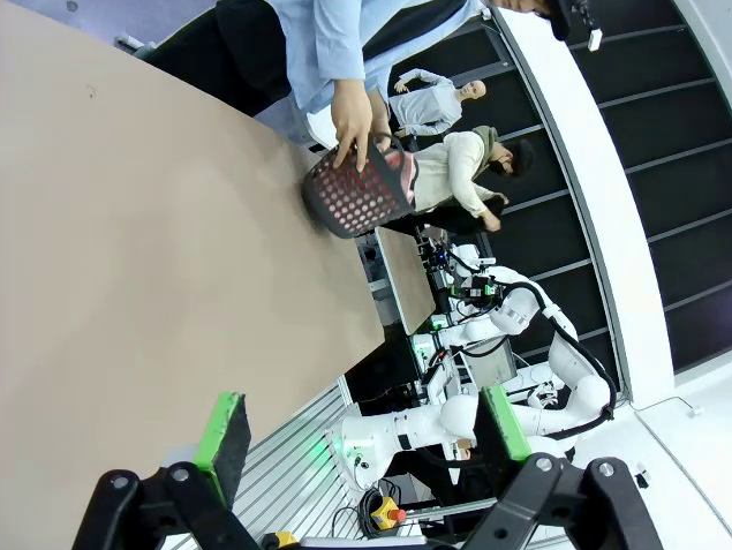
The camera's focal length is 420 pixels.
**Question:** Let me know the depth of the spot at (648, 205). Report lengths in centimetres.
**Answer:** Approx. 411.3 cm

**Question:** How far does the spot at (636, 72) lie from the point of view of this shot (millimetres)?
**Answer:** Approx. 3977 mm

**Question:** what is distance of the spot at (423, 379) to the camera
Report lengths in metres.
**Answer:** Approx. 2.140 m

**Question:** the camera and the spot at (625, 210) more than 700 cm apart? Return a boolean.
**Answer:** False

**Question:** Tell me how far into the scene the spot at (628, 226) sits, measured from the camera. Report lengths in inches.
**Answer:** Approx. 165.3 in

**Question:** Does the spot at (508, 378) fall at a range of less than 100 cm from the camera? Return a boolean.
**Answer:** False

